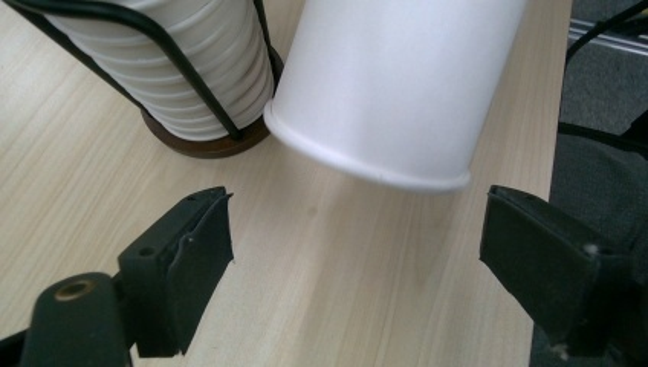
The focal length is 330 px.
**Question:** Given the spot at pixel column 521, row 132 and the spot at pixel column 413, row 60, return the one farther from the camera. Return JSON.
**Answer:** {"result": "spot at pixel column 521, row 132"}

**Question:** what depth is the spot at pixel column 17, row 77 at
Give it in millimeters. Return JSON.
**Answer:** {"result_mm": 255}

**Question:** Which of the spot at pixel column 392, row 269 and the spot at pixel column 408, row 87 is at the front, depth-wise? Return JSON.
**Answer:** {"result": "spot at pixel column 408, row 87"}

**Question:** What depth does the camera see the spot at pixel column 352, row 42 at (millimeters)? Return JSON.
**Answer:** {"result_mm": 96}

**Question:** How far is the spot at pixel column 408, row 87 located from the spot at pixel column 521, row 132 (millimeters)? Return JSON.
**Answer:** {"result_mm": 192}

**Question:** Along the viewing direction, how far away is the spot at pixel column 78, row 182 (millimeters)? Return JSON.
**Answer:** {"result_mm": 228}

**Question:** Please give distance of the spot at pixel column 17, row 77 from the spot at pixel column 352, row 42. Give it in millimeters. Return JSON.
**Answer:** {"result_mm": 295}

